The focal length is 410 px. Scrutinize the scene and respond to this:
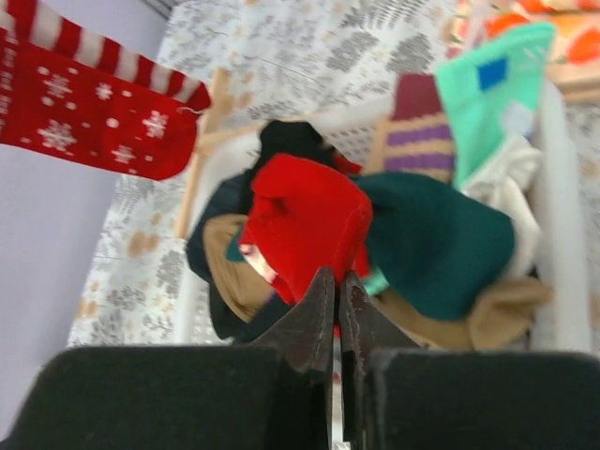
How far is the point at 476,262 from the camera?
23.6cm

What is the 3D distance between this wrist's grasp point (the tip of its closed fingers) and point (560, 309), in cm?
15.5

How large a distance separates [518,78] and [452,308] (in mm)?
150

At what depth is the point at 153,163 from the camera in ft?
1.251

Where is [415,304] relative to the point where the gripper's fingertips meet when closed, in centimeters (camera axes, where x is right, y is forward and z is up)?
(6.1, 11.0, -3.2)

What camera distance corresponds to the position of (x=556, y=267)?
225 millimetres

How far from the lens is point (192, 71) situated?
2.387ft

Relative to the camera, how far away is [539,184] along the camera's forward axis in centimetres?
24.6

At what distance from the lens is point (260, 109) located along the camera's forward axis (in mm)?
594

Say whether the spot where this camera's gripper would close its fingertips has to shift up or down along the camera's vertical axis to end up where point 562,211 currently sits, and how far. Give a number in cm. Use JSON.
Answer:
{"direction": "up", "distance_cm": 2.8}

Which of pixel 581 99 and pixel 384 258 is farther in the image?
pixel 581 99

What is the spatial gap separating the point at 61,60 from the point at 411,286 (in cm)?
30.1

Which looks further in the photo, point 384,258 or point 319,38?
point 319,38

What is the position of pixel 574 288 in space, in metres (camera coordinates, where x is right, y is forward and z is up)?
(0.158, 0.217, -0.036)

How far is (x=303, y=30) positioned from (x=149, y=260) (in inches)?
16.34

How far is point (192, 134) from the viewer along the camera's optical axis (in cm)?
38.6

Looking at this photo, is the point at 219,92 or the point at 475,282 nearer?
the point at 475,282

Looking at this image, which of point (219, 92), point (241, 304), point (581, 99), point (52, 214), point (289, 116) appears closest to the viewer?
point (581, 99)

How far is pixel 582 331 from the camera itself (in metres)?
0.211

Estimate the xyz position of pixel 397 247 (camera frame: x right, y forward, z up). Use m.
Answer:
(0.064, 0.261, -0.014)

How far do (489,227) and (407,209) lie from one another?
2.08 inches

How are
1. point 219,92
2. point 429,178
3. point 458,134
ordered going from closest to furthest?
point 458,134 < point 429,178 < point 219,92

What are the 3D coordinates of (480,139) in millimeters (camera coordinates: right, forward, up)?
(112, 241, 53)

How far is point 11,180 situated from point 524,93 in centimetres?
75.5

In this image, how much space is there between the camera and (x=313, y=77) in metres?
0.547

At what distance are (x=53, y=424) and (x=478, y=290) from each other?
247mm

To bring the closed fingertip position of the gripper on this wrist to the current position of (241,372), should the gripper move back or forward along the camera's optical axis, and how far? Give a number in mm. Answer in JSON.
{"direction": "back", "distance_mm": 115}
